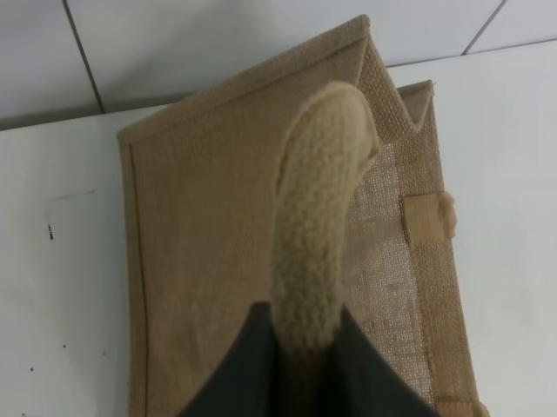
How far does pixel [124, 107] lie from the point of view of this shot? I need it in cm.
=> 54.6 centimetres
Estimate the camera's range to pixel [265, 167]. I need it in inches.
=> 14.4 inches
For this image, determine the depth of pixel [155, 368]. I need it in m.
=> 0.443 metres
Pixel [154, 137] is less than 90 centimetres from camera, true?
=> yes
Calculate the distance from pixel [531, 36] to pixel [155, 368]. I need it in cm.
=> 53.4 centimetres
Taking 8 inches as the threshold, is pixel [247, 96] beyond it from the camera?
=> yes
